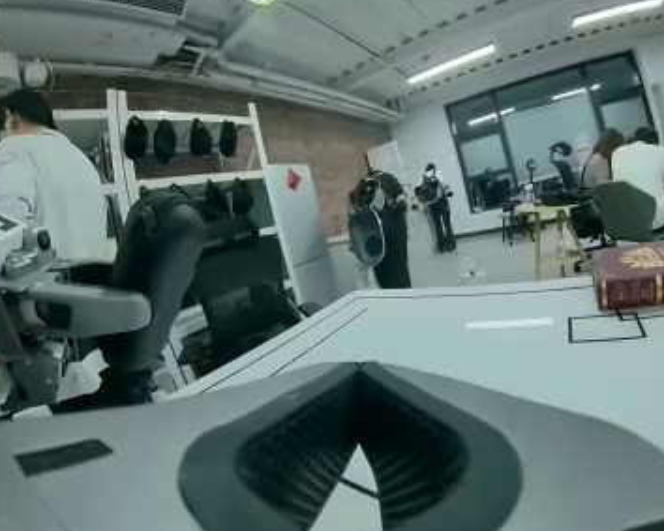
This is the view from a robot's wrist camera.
How far back from the lens is point (316, 2)?
A) 48 cm
B) 76 cm
C) 190 cm
D) 120 cm
Answer:
C
How far is it from point (316, 2) over to point (209, 381)?
A) 86 cm
B) 158 cm
C) 290 cm
Answer:
C
Need depth of point (166, 355) from the camera.
A) 146 cm
B) 219 cm
Answer:
A
camera distance: point (565, 404) less than point (227, 106)?
A) No
B) Yes
Answer:
B
